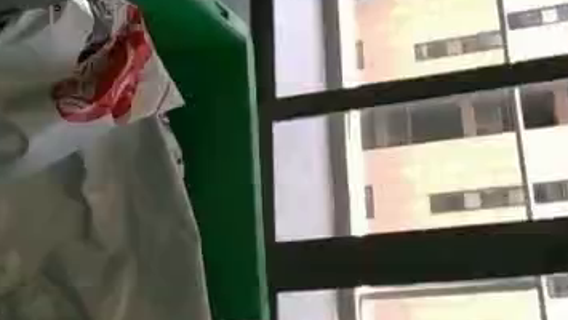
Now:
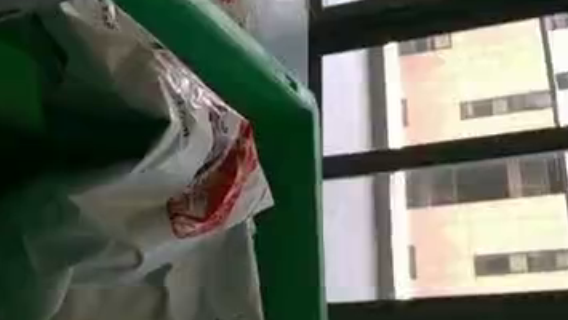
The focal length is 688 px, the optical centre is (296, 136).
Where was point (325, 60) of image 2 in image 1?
[276, 1]
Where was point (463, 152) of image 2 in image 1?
[416, 92]
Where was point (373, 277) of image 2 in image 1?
[330, 217]
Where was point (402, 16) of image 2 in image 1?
out of view
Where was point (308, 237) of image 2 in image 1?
[242, 163]
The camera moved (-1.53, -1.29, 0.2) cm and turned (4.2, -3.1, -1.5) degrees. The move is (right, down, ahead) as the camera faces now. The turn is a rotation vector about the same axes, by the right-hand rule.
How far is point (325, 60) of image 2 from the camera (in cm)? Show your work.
Same point in image 1: (276, 1)
Lens distortion: small
Without the rotation = (276, 1) rotated by (-4.2, 3.1, 1.5) degrees = (316, 53)
Shift in x = 316 − 325 = -9 px, too small to triangulate
Depth ≈ 154.9 cm
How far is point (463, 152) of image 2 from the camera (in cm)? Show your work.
Same point in image 1: (416, 92)
Lens distortion: small
Without the rotation = (416, 92) rotated by (-4.2, 3.1, 1.5) degrees = (455, 146)
Shift in x = 455 − 463 = -8 px, too small to triangulate
Depth ≈ 134.5 cm
